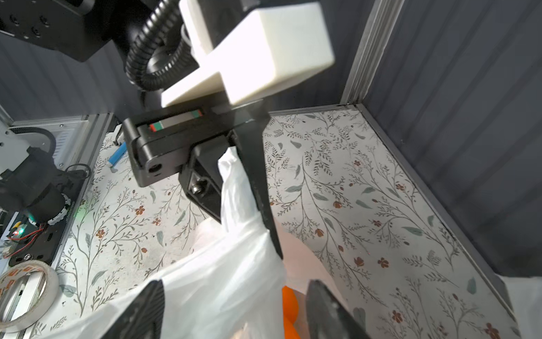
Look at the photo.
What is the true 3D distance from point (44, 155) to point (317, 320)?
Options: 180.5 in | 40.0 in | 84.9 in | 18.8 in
18.8 in
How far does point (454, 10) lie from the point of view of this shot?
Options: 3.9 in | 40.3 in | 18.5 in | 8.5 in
18.5 in
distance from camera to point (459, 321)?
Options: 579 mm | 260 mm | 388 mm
388 mm
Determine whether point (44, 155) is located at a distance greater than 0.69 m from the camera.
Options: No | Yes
No
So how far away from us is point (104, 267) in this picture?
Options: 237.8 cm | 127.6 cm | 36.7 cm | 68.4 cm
36.7 cm
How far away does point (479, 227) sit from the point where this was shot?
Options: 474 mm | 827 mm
474 mm
